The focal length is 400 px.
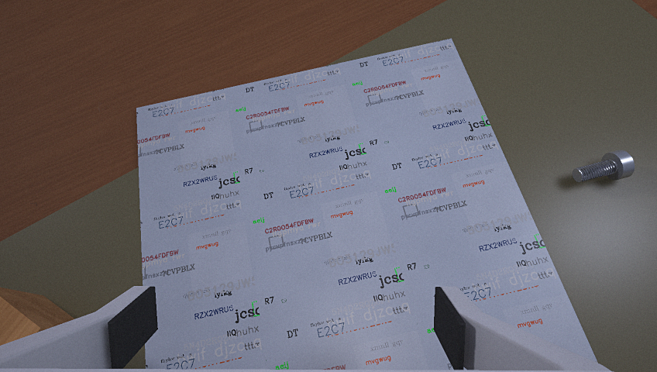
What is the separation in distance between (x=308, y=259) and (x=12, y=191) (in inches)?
7.33

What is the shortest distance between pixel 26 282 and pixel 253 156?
0.459ft

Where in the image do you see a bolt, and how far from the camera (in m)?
[608,167], 0.210 m

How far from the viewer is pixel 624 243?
0.673ft

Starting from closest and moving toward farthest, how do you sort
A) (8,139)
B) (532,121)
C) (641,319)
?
(641,319), (532,121), (8,139)

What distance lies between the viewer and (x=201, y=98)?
0.842ft

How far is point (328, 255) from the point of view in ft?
0.696

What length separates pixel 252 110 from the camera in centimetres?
25.1

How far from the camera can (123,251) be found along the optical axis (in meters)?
0.220

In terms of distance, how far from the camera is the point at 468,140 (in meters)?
0.233

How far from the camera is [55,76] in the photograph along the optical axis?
275 mm

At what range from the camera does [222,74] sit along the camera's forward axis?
267mm

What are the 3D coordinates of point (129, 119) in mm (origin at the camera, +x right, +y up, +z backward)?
(-128, 43, -257)

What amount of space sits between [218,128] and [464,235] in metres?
0.158

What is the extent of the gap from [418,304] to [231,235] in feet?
0.347

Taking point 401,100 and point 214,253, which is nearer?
point 214,253

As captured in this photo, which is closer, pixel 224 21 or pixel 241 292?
pixel 241 292

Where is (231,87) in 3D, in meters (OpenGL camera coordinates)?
(-0.063, 0.064, -0.259)
